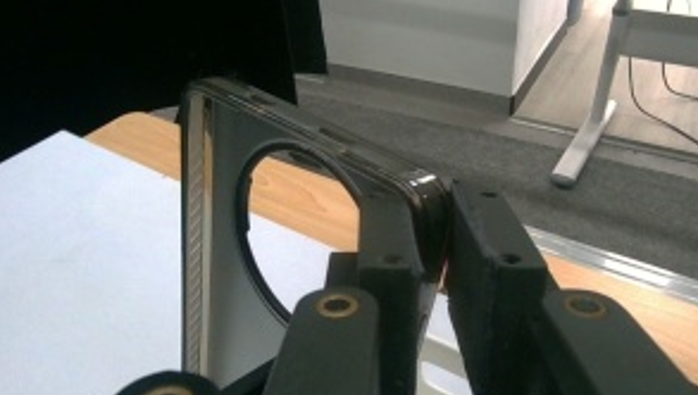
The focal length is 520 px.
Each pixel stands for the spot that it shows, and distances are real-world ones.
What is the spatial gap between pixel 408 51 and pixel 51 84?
1117mm

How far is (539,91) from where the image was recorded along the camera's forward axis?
1.887 meters

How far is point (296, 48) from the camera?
2.081 m

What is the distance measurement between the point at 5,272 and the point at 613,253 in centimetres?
124.8

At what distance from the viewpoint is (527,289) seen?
0.074 meters

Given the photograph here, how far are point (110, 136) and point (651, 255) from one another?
4.004 ft

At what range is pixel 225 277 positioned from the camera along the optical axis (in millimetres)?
166

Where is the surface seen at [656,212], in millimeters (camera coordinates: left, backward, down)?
(-836, -1354, 42)

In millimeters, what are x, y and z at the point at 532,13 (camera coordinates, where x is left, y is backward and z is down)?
(-612, -1686, -615)

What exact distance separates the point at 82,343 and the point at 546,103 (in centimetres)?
173.7

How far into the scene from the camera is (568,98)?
183.4cm

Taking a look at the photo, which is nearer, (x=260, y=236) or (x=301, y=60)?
(x=260, y=236)

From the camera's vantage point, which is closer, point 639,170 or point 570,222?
point 570,222

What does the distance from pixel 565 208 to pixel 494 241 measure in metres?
1.441

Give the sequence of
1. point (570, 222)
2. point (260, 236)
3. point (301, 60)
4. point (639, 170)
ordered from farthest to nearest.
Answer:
point (301, 60), point (639, 170), point (570, 222), point (260, 236)

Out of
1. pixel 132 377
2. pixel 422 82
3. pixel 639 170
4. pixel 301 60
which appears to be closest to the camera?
pixel 132 377

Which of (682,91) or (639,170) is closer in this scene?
(639,170)

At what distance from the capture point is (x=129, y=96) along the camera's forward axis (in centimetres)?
144.3

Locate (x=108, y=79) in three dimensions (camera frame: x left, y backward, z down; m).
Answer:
(0.616, -1.367, -0.304)

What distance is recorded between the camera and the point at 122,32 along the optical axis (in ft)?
4.452

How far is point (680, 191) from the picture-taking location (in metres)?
1.408

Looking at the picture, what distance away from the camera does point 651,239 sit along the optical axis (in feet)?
4.213

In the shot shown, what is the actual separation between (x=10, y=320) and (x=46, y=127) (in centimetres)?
96.4
